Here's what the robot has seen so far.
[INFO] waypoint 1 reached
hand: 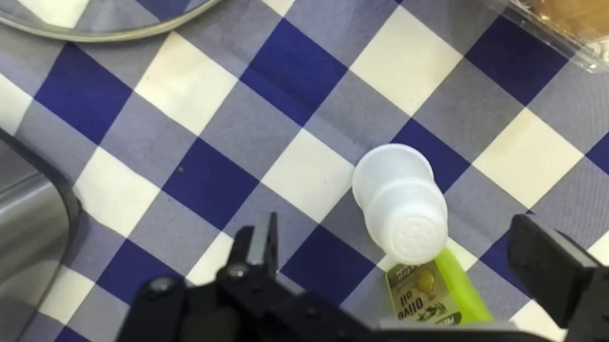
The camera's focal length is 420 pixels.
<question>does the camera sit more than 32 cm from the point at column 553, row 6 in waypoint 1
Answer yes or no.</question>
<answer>No.</answer>
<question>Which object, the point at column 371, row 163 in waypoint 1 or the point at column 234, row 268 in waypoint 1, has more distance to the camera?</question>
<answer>point at column 371, row 163 in waypoint 1</answer>
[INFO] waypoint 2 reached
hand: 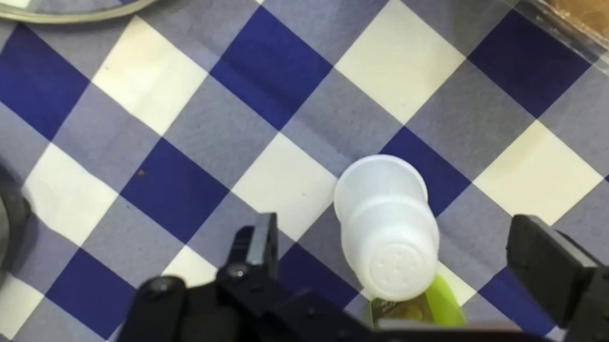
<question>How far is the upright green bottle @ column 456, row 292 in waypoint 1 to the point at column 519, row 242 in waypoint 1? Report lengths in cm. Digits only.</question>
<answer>4.8</answer>
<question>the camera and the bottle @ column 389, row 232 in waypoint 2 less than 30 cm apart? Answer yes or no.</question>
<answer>Yes.</answer>
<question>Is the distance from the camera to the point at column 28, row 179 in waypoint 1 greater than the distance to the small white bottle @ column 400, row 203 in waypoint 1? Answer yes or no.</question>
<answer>Yes.</answer>
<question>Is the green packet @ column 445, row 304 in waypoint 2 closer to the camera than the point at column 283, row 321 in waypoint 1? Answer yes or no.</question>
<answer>No.</answer>
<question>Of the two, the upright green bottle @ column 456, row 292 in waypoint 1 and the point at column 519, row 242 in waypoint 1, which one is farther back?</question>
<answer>upright green bottle @ column 456, row 292 in waypoint 1</answer>
